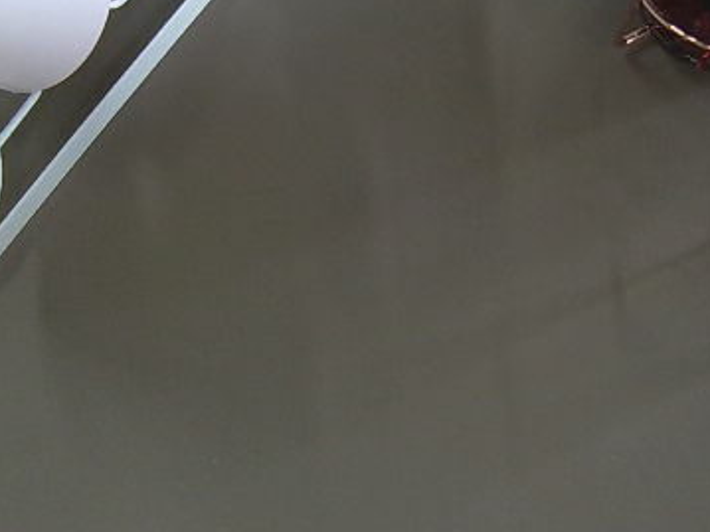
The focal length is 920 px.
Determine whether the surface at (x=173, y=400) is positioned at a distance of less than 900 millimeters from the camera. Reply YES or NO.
YES
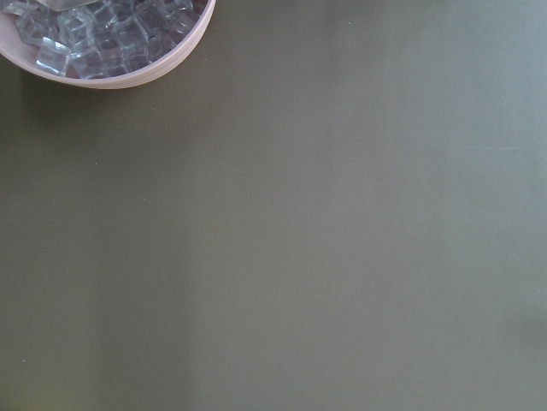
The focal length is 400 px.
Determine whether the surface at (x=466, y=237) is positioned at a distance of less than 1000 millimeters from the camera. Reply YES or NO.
YES
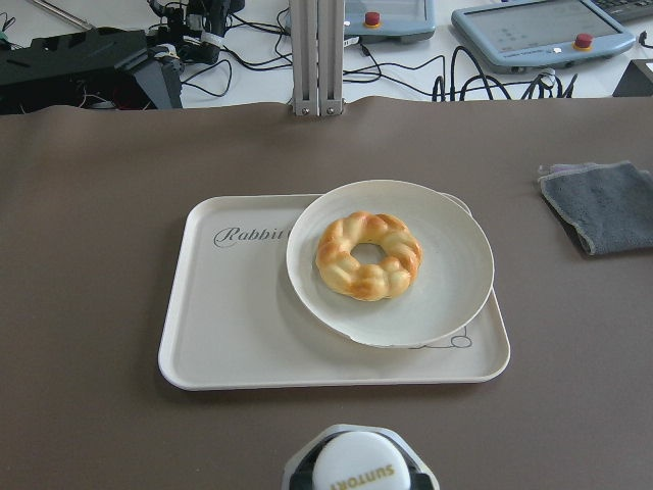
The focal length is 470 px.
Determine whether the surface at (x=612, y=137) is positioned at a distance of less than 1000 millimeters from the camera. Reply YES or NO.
YES
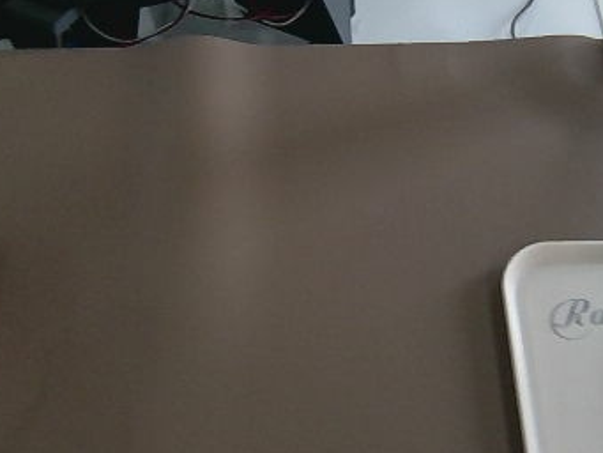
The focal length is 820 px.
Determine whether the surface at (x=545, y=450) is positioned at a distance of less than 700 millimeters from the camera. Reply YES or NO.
YES
